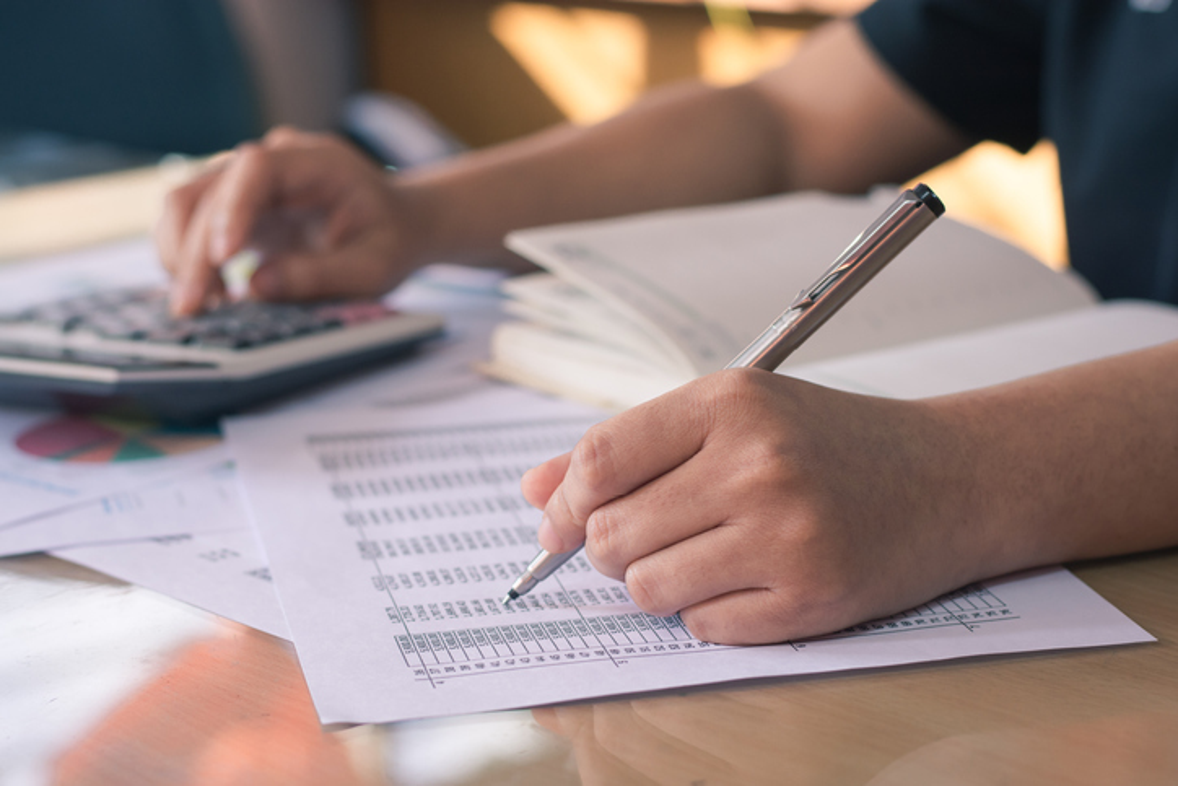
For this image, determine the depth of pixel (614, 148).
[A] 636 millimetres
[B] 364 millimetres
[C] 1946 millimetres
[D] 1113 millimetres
A
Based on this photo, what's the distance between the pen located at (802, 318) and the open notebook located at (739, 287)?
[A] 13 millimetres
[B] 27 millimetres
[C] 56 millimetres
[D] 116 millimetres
D
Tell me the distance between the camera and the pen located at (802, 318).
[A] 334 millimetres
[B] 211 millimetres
A
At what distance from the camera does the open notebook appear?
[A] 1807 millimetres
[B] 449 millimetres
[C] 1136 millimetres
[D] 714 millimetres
B
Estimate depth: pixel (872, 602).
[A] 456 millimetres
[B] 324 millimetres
B
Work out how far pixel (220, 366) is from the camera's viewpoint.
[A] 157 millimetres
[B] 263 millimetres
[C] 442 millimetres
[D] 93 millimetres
C
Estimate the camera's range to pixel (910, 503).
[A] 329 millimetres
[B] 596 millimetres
A
